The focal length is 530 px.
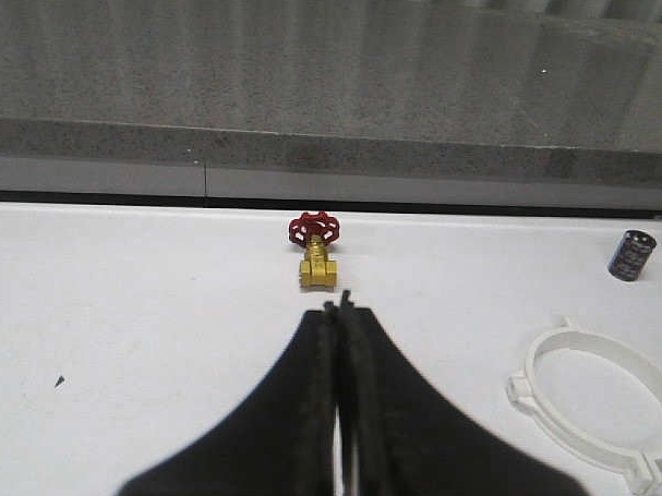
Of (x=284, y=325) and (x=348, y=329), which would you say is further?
(x=284, y=325)

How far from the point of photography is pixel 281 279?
51.2 cm

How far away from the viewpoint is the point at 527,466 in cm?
6.4

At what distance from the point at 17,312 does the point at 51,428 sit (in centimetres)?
12.5

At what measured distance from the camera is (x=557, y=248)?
0.598 m

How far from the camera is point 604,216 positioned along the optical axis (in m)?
0.660

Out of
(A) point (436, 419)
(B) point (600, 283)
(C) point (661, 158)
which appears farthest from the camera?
(C) point (661, 158)

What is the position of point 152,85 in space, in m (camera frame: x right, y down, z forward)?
(-0.203, -0.184, 0.602)

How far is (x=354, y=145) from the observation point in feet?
1.819

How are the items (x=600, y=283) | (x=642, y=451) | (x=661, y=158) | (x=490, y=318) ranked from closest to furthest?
(x=642, y=451), (x=490, y=318), (x=600, y=283), (x=661, y=158)

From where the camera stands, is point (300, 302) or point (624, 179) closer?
point (300, 302)

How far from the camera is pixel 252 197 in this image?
599 mm

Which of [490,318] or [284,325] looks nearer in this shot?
[284,325]

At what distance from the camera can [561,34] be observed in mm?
1000

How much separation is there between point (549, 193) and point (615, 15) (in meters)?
0.700

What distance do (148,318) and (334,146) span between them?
0.812 ft

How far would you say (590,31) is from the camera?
3.438ft

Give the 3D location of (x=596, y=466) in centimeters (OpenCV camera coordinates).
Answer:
(18.6, 15.3, 38.5)

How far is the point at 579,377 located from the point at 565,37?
771mm

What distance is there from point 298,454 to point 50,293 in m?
0.468

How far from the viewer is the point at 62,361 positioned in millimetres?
415

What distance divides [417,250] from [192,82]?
12.84 inches

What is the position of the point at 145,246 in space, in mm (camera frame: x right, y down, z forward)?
(-183, -1, 532)
